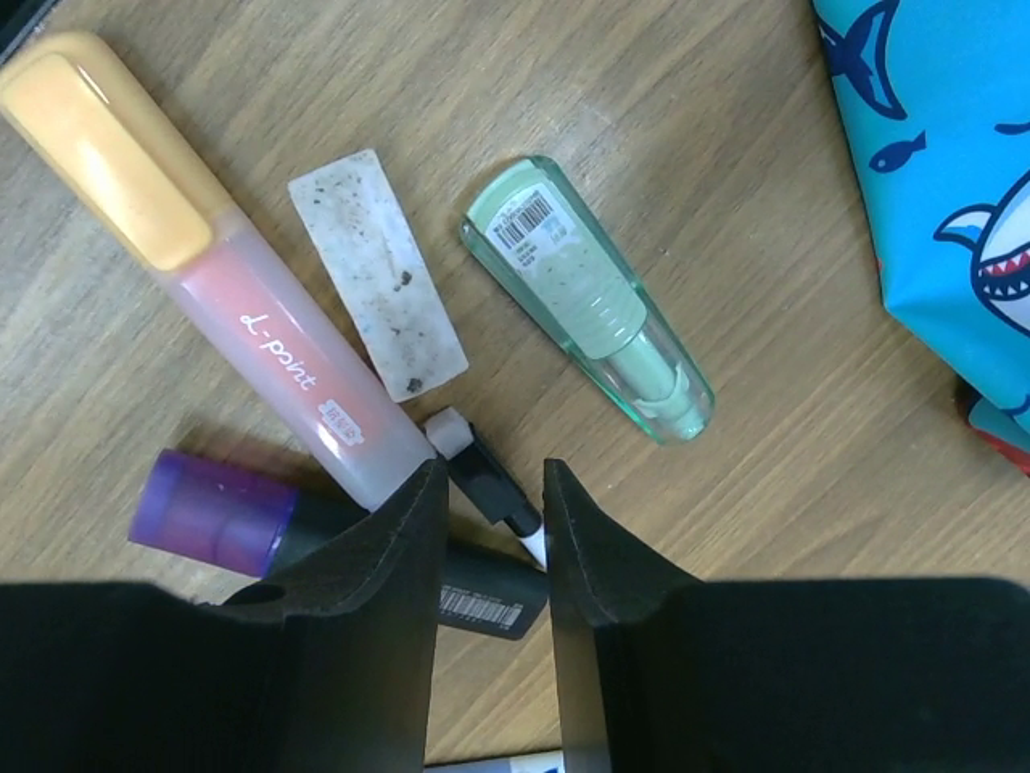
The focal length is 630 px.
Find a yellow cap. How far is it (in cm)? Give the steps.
Pixel: (73, 100)
Edges: (73, 187), (159, 110)
Size in the image = √((159 - 73)² + (187 - 110)²) = 115 px
Real size ≈ 2.2 cm
Distance from the camera = focal length · real size / size in the image = 630 · 2.2 / 115 = 12.1 cm
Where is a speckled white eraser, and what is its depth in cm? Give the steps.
Pixel: (345, 200)
Edges: (328, 166), (434, 387)
Size in the image = √((434 - 328)² + (387 - 166)²) = 245 px
Real size ≈ 5.3 cm
Distance from the camera = focal length · real size / size in the image = 630 · 5.3 / 245 = 13.6 cm
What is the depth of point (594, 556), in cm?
8.8
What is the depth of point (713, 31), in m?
0.147
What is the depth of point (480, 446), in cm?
15.9
